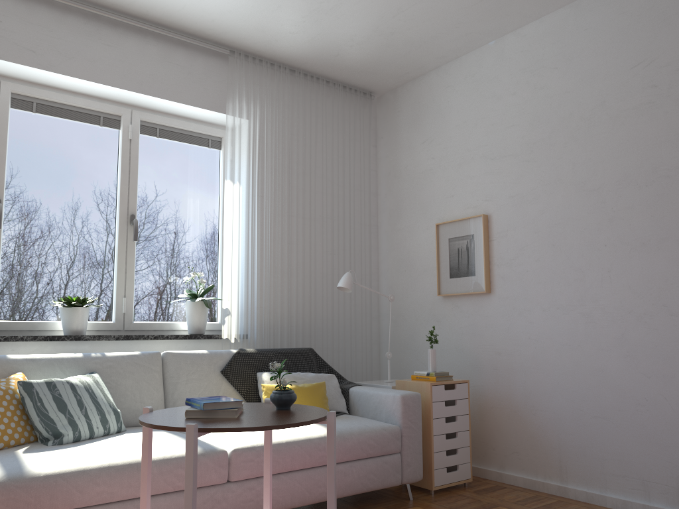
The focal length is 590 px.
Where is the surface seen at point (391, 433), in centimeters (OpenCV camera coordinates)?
(28, 92, 320)

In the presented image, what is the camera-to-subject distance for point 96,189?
12.2 feet

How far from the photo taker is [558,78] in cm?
358

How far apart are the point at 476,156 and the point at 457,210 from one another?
390mm

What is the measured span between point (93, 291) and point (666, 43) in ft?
11.7

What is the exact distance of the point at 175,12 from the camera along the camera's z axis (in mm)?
3624

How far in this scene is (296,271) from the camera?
419 cm

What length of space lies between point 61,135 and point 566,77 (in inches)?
122

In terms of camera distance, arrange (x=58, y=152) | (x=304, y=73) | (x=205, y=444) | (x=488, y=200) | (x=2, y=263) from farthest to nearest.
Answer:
(x=304, y=73)
(x=488, y=200)
(x=58, y=152)
(x=2, y=263)
(x=205, y=444)

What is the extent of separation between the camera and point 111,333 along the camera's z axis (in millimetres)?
3675

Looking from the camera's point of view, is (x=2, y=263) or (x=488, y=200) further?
(x=488, y=200)

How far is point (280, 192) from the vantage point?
4.17 meters

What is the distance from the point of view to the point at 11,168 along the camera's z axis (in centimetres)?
345

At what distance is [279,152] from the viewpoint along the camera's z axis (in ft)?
13.8

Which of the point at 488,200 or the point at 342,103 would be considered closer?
the point at 488,200

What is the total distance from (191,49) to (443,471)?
3.15m

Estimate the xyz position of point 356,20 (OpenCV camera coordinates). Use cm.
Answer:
(11, -155, 373)

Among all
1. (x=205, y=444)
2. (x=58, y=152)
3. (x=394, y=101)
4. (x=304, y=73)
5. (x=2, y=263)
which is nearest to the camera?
(x=205, y=444)

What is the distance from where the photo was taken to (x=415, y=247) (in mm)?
4465

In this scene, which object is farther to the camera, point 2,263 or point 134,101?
point 134,101

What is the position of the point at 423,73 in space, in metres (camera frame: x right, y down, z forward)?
(0.64, -1.46, 4.50)

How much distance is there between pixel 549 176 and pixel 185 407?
2.57 metres

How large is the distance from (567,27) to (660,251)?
149 cm
